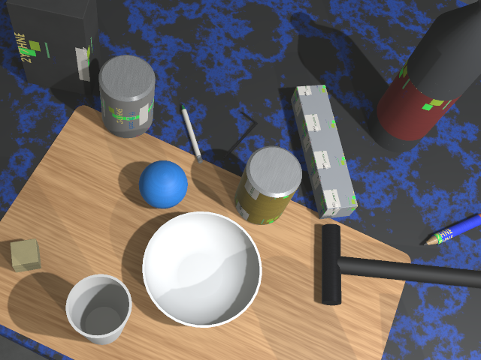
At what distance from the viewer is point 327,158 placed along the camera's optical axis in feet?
2.937

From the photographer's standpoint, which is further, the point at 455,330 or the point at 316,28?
the point at 316,28

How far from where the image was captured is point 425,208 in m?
0.934

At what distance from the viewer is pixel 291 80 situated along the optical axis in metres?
0.992

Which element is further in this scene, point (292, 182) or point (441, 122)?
point (441, 122)

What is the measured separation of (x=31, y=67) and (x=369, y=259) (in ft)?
1.804

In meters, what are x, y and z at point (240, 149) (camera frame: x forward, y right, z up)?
(0.925, 0.001, 0.046)

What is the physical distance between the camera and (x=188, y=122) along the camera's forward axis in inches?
36.25

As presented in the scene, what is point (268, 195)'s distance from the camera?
2.565ft

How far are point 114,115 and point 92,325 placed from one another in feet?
0.922

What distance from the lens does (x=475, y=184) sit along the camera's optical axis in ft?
3.171

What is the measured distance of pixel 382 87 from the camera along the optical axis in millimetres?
1015

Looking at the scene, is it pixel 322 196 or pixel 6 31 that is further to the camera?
pixel 6 31

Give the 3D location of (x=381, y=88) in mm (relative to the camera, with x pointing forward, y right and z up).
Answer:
(1015, 232, 152)

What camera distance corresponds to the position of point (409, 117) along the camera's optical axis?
87.9 centimetres

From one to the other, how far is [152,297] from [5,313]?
0.614 feet

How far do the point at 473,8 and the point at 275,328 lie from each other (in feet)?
1.547

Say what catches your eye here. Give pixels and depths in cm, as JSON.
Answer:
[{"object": "box", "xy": [58, 42], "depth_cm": 81.3}, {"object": "hex key", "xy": [243, 136], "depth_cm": 93.2}]
